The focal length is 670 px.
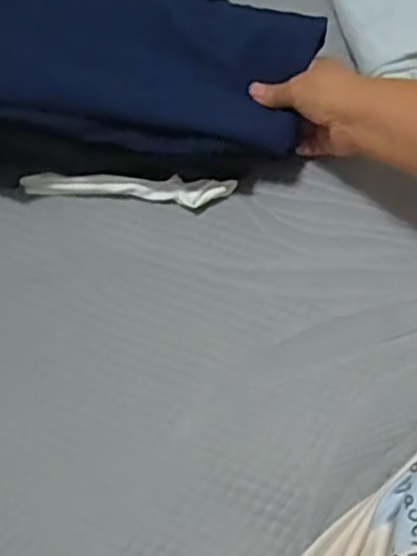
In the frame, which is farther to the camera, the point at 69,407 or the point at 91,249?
the point at 91,249

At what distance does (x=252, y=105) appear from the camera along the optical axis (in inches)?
23.00

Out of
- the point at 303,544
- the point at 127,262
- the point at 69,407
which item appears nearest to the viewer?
the point at 303,544

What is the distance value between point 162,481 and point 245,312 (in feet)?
0.491

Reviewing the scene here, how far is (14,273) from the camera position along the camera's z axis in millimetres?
611

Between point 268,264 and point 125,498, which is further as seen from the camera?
point 268,264

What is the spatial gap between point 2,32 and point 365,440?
467 mm

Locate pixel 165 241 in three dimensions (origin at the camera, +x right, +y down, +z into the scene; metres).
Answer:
(-0.036, -0.031, 0.599)

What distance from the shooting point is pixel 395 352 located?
0.532 meters

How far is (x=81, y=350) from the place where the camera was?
22.24 inches

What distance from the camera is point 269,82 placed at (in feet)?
1.928

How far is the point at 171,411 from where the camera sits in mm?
530

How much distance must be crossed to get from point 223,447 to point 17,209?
0.954 feet

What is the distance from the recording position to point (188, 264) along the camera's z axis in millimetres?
582

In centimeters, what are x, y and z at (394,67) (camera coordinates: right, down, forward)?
(17.5, -19.7, 61.8)

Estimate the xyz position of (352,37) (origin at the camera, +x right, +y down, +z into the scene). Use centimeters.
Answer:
(14.1, -23.3, 64.9)

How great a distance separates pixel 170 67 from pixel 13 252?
21.4 cm

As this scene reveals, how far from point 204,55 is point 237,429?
1.056ft

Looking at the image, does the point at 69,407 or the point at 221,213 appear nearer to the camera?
the point at 69,407

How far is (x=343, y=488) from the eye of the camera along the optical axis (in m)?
0.499

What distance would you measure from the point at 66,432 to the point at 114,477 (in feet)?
0.176

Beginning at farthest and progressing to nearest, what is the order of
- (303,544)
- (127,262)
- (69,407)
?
(127,262) > (69,407) > (303,544)

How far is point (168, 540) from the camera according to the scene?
489mm
